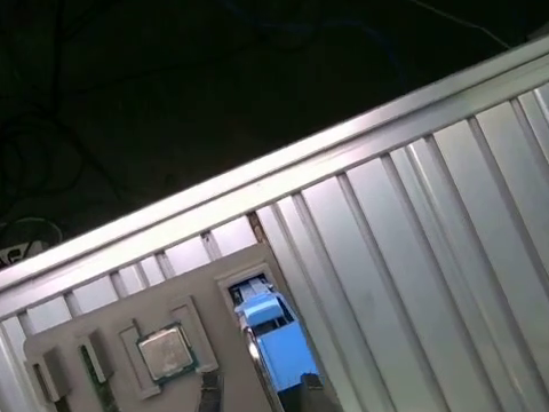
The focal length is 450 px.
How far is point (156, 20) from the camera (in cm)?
122.4
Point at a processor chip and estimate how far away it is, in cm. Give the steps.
Location: (168, 358)
Edge pixels: (157, 331), (176, 376)
Size in the image = sqrt((176 - 157)**2 + (376 - 331)**2) = 49 px
Actual size ~ 3.7 cm
Distance from the camera = focal length * actual size / size in the image = 450 * 3.7 / 49 = 34.0 cm
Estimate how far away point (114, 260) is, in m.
0.362
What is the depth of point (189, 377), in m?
0.347
